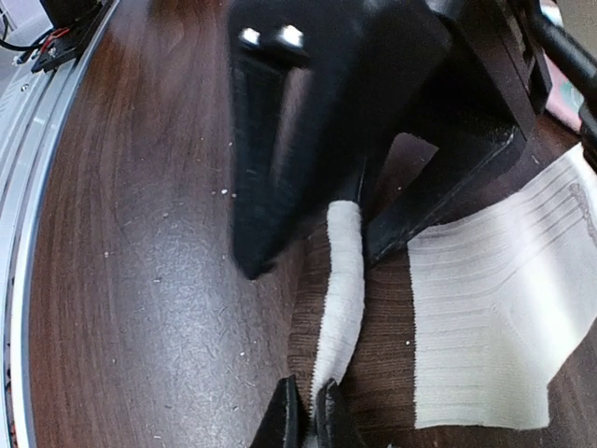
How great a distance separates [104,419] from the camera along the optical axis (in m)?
0.095

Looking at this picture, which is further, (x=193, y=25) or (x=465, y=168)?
(x=193, y=25)

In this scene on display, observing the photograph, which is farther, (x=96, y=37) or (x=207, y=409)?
(x=96, y=37)

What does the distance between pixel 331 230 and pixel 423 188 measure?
0.037 m

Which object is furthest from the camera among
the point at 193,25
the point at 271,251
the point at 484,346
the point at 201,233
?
the point at 193,25

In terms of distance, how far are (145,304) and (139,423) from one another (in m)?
0.050

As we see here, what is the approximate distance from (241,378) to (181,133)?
5.06 inches

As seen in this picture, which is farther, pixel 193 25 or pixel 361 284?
pixel 193 25

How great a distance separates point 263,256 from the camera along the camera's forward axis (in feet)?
0.270

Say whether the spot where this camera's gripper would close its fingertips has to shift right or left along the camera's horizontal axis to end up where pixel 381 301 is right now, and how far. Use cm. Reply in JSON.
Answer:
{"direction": "right", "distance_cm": 2.7}

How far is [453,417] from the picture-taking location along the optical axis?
3.59 inches

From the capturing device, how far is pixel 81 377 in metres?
0.103

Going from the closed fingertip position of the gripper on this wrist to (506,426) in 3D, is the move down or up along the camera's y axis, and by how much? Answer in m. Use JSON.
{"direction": "down", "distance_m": 0.024}

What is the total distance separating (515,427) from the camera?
0.085m

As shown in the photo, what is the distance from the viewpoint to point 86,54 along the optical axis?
0.750 ft

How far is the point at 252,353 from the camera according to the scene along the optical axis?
0.354 feet

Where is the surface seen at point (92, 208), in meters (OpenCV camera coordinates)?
(-0.112, -0.007, 0.142)

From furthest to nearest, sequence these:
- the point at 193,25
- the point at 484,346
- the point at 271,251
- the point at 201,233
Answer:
the point at 193,25, the point at 201,233, the point at 484,346, the point at 271,251

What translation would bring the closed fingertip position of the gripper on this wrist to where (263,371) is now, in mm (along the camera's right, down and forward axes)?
(-16, -1, 13)

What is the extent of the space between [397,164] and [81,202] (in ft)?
0.550

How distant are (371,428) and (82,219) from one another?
6.51 inches

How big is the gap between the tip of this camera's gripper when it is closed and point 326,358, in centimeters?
1.2

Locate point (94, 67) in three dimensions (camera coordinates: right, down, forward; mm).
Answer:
(-184, -136, 214)

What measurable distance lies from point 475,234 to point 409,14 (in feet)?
0.355

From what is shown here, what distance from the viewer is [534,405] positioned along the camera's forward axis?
0.289 ft

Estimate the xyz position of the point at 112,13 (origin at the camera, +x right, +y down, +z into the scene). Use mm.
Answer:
(-232, -253, 278)

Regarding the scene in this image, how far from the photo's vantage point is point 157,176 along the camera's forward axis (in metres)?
0.148
